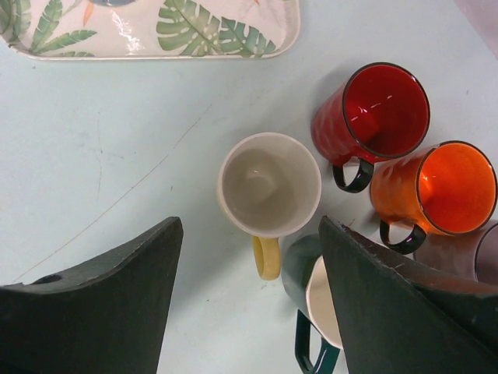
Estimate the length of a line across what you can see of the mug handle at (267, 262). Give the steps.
Physical size ~ 3.4 cm
Edges: (265, 238), (270, 279)
Apparent size = sqrt((270 - 265)**2 + (279 - 238)**2) = 41 px
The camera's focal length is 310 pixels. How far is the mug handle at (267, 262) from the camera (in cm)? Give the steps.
Distance from the camera = focal length * physical size / apparent size = 310 * 3.4 / 41 = 25.7 cm
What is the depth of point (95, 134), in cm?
30.9
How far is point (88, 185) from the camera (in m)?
0.30
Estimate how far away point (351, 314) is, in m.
0.10
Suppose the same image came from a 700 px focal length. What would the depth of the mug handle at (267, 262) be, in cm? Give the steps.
Distance from the camera = focal length * physical size / apparent size = 700 * 3.4 / 41 = 58.0 cm
